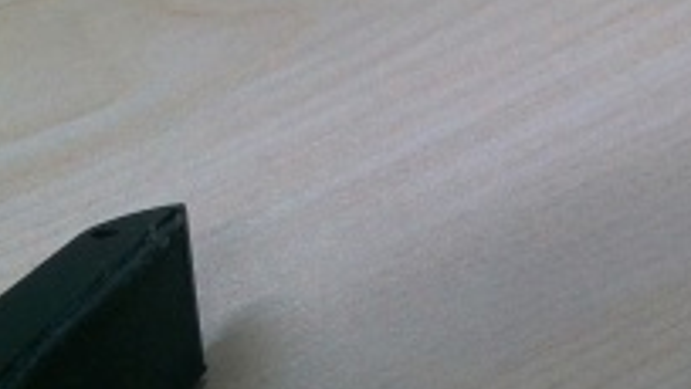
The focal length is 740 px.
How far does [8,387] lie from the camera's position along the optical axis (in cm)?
6.2

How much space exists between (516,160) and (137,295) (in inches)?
2.39

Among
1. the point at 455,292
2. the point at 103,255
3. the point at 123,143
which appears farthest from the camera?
the point at 123,143

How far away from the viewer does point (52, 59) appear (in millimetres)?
136

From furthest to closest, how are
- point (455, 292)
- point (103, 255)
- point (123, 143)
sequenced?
point (123, 143) > point (455, 292) > point (103, 255)

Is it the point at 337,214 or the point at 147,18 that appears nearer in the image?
the point at 337,214

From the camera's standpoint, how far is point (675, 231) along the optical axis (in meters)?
0.104

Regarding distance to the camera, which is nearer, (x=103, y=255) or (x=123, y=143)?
(x=103, y=255)

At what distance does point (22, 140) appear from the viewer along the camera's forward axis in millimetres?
129

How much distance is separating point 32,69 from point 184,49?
0.026 metres

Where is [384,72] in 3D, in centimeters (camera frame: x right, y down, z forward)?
(0.7, -2.1, 12.5)

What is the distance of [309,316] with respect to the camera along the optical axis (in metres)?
0.107

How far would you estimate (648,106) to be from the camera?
11.5cm

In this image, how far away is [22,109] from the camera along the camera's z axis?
132mm

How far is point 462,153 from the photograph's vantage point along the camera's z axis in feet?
0.379

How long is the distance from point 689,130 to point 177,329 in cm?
8.2

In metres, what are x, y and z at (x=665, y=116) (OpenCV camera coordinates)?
(0.052, -0.013, 0.113)

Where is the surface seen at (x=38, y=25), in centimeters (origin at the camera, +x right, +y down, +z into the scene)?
(-5.3, -3.0, 14.0)

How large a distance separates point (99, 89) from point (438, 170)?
2.34 inches

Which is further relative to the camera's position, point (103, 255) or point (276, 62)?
point (276, 62)

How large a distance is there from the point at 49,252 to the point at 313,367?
45 millimetres

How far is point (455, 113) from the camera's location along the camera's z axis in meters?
0.119
